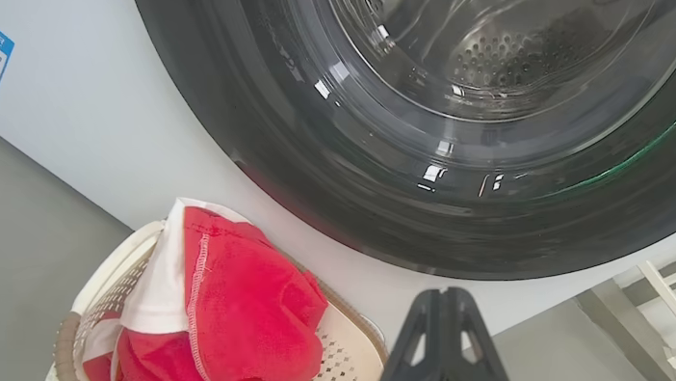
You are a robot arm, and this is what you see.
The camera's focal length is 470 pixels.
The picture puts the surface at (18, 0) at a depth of 42.8 cm.
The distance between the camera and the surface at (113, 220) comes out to 55.5 cm.
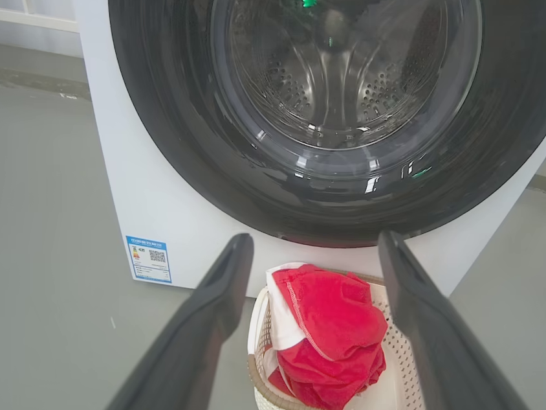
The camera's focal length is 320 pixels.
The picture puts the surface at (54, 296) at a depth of 56.0 cm.
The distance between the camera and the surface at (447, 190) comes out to 39.1 cm.
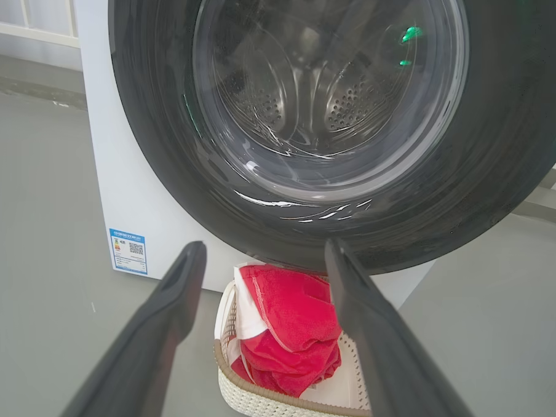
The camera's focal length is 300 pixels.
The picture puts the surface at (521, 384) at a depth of 66.2 cm.
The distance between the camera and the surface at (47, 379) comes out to 40.7 cm.
